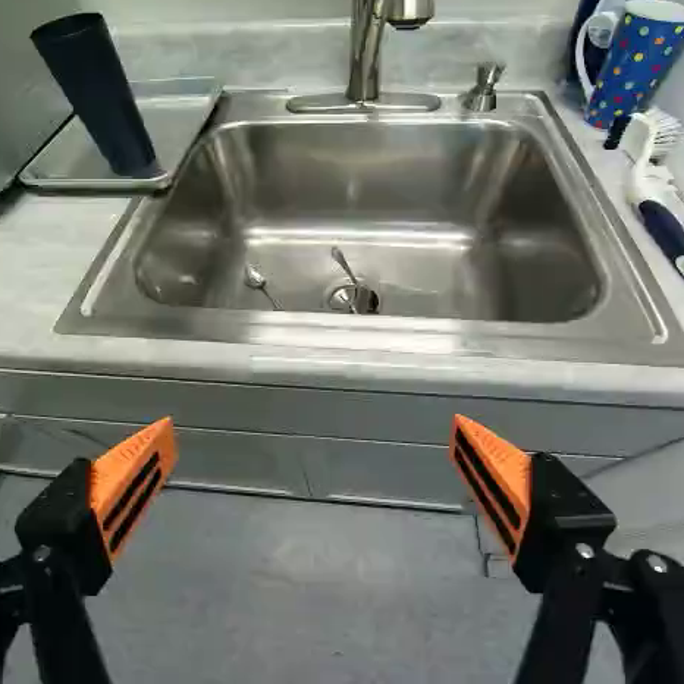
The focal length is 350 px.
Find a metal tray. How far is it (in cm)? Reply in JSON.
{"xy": [181, 122], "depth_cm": 59.5}
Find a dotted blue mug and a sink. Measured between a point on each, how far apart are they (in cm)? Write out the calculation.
Dotted blue mug: at (637, 66), depth ≈ 43.9 cm
Sink: at (532, 222), depth ≈ 52.1 cm
Difference in the image plane ≈ 20.6 cm
Depth difference = 52.1 − 43.9 = 8.2 cm
Straight-line distance = √(difference in the image plane² + depth difference²) = √(20.6² + 8.2²) = 22.2 cm
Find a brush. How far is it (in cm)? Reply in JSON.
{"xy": [664, 216], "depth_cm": 37.7}
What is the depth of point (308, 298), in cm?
65.5
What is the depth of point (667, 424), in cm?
35.6
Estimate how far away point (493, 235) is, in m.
0.64
